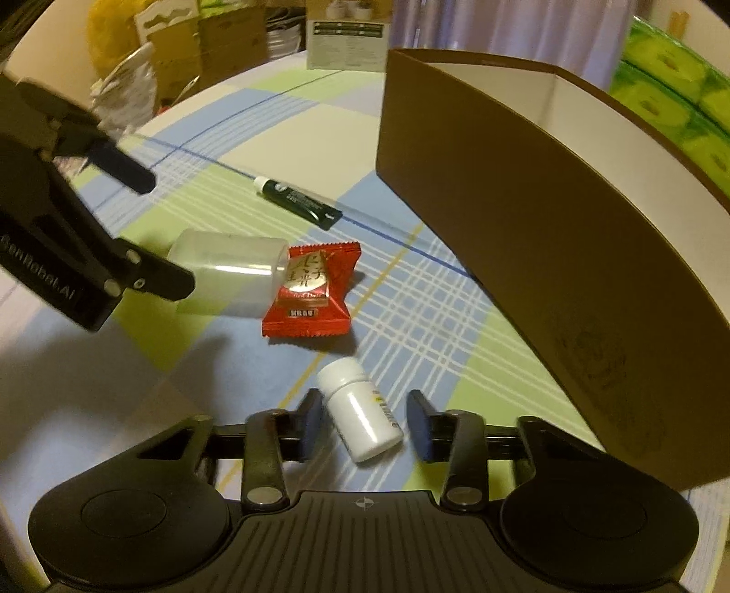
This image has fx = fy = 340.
How far off is the surface at (389, 311) from whoever took this picture?
About 20.8 cm.
What's the z-distance of the surface at (361, 389) from the camera?
About 15.0 cm.
Range to the surface at (453, 210)?
About 21.5 cm.
please estimate depth for the surface at (627, 179)
About 26.1 cm.
how far away is the surface at (270, 52) from the camera in this shot
About 101.4 cm.
how far behind the surface at (102, 440), depth-wise, is the surface at (273, 132)?
About 17.7 cm.
Q: distance between the surface at (102, 440) and the surface at (273, 132)?
About 32.4 cm.
